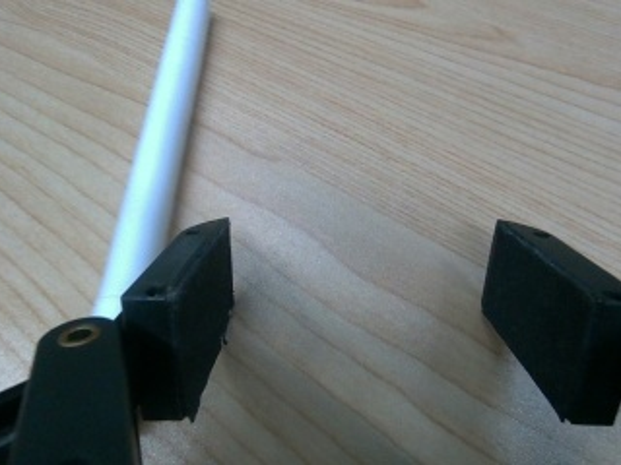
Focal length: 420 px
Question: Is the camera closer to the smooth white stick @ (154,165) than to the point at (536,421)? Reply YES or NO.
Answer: NO.

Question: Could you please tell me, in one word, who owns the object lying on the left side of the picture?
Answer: Unknown

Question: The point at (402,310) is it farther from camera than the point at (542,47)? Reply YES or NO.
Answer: NO.

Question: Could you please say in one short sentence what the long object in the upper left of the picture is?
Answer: It is a smooth, white, rod-like stick.

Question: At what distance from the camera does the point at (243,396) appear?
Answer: Roughly 98 mm.

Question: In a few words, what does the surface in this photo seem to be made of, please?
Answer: Wood or wood-look laminate

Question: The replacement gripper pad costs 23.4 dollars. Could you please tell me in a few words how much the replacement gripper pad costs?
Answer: 23.4 dollars

